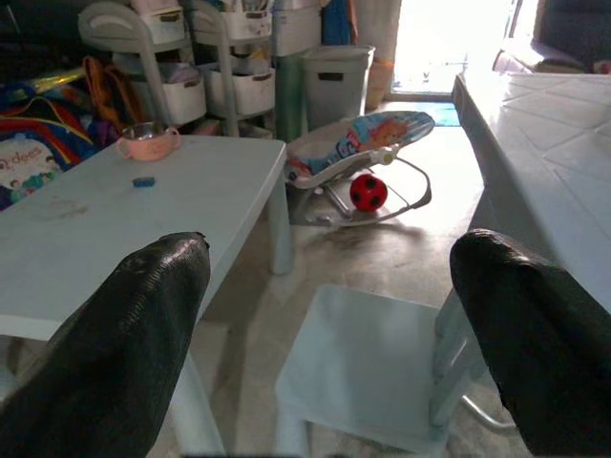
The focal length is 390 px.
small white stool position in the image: (x=368, y=368)
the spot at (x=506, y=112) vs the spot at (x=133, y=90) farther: The spot at (x=133, y=90).
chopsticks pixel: Not in this picture.
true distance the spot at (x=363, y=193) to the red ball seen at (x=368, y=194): 2.1 cm.
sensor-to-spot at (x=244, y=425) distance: 84.1 cm.
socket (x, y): Not visible.
